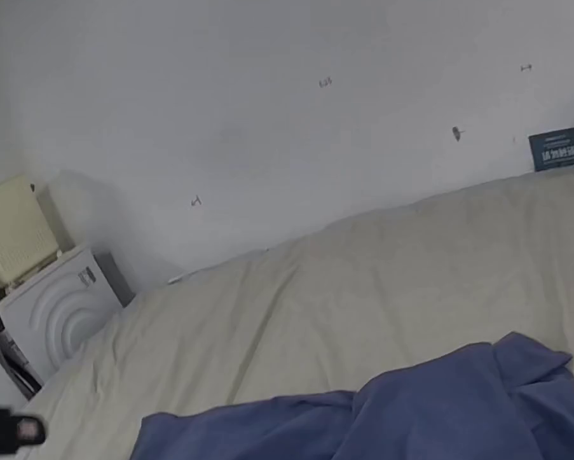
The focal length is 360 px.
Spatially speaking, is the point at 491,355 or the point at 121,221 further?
the point at 121,221

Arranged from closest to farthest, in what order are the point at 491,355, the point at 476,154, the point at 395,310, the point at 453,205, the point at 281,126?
the point at 491,355 → the point at 395,310 → the point at 453,205 → the point at 476,154 → the point at 281,126

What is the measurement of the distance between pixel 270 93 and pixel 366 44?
347mm

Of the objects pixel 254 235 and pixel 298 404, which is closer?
pixel 298 404

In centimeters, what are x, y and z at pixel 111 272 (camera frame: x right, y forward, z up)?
(-90.6, 174.5, -17.3)

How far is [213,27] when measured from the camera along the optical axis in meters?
1.19

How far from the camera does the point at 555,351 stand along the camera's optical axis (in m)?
0.27

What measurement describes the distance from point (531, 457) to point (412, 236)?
626 mm

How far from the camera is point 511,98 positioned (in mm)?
925

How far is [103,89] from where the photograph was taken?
142.2 centimetres

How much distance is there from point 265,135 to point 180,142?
1.166 feet

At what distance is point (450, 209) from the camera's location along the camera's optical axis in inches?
34.47

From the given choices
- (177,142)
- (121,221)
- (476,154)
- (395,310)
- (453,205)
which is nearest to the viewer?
(395,310)

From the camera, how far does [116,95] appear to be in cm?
141.1

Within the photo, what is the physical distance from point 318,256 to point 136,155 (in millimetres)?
988

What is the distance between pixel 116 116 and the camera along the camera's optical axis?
1.44m

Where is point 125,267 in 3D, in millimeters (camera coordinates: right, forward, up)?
(-809, 1716, -149)

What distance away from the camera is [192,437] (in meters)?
0.42

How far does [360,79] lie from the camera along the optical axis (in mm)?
1081

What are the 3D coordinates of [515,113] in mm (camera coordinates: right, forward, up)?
(663, 934, 395)

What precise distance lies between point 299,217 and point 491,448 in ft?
3.68

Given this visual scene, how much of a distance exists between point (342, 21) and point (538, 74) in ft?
2.02

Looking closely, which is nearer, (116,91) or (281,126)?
(281,126)
